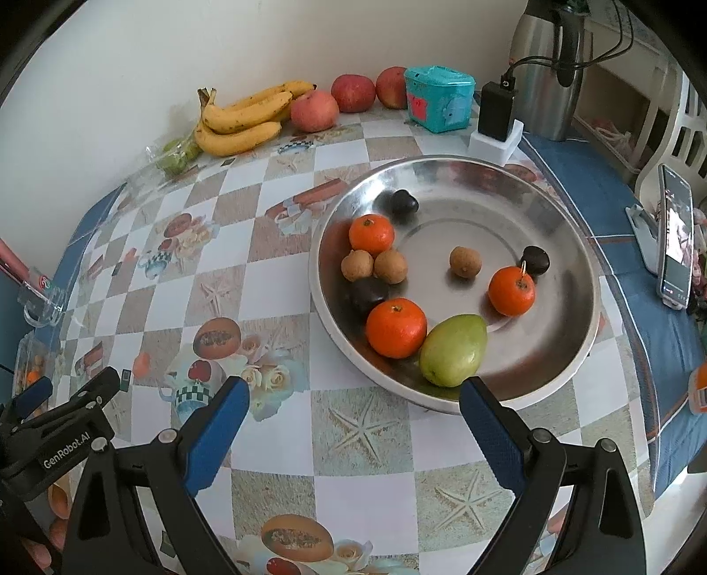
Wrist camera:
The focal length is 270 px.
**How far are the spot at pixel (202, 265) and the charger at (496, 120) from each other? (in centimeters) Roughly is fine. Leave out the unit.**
37

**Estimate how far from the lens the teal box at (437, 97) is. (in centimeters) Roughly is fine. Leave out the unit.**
26

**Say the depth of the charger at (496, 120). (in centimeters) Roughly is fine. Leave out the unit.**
22

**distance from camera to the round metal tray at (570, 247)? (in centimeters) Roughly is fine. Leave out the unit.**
18

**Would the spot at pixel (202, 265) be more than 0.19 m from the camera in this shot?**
Yes

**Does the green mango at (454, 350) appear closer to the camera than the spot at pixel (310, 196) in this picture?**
Yes

